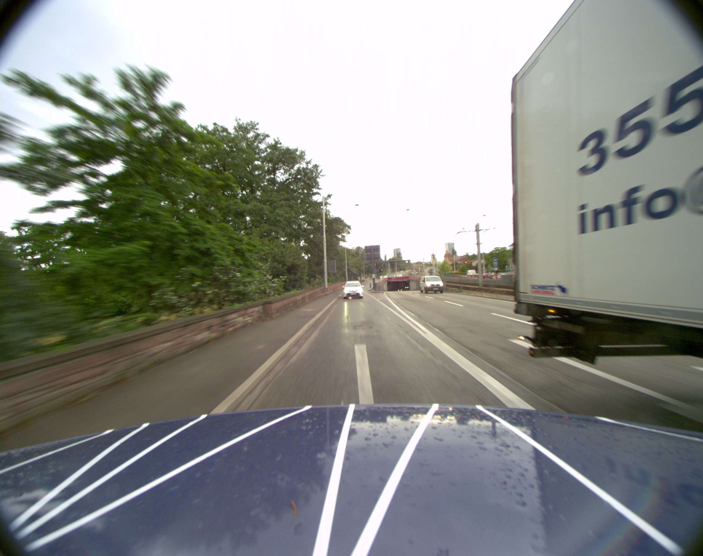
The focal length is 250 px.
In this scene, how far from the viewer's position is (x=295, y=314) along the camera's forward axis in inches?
480

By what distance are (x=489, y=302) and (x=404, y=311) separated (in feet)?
25.0

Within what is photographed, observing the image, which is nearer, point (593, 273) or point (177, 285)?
point (593, 273)

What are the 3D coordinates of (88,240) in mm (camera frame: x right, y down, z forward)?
(-9961, -1525, 9281)

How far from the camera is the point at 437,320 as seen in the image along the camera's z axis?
8.76m

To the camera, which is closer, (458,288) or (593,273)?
(593,273)

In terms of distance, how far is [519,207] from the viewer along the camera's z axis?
304 centimetres

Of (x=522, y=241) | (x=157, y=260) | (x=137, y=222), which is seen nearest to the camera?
(x=522, y=241)

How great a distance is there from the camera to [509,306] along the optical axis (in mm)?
3404

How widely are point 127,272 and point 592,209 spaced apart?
36.8ft

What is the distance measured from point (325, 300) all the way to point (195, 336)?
1500cm

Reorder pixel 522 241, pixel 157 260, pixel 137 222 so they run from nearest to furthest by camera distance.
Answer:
pixel 522 241 → pixel 137 222 → pixel 157 260

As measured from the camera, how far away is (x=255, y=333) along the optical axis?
25.3ft

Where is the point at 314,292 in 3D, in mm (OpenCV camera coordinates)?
(-3263, 1015, 21037)

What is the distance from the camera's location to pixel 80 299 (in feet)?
21.3

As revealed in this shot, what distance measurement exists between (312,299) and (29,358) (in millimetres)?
15626

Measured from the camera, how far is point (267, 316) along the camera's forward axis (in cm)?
997

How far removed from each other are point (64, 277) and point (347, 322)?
7853mm

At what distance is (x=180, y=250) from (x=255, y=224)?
15866 mm

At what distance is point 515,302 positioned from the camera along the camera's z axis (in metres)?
3.24

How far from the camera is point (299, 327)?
8.51 m

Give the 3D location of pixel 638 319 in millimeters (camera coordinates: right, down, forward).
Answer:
(2094, 284, 1814)

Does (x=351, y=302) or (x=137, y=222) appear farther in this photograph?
(x=351, y=302)
